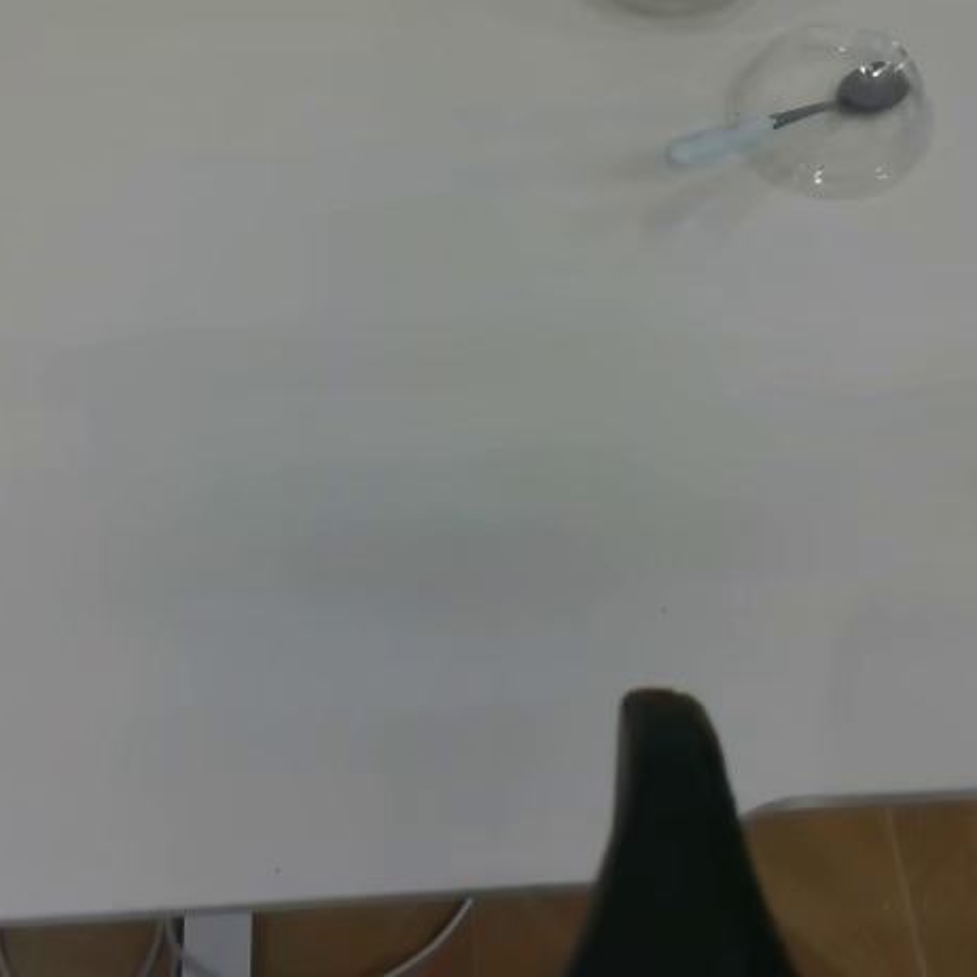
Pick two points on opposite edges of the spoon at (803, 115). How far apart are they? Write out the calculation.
Physical size ≈ 11.3 cm
Edge pixels: (678, 165), (903, 76)
Size in the image = √((903 − 678)² + (165 − 76)²) = 242 px
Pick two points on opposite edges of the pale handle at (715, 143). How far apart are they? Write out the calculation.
Physical size ≈ 5.0 cm
Edge pixels: (669, 157), (775, 127)
Size in the image = √((775 − 669)² + (157 − 127)²) = 110 px
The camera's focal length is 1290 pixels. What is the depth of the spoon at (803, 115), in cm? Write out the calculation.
Distance = focal length × physical size / size in the image = 1290 × 11.3 / 242 = 60.2 cm
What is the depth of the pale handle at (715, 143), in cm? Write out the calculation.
Distance = focal length × physical size / size in the image = 1290 × 5.0 / 110 = 58.6 cm
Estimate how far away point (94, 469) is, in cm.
51.6
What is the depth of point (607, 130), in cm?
58.7
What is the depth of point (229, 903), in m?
0.45
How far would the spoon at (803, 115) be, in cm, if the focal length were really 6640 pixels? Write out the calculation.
Distance = focal length × physical size / size in the image = 6640 × 11.3 / 242 = 310.0 cm
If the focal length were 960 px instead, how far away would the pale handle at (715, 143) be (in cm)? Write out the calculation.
Distance = focal length × physical size / size in the image = 960 × 5.0 / 110 = 43.6 cm
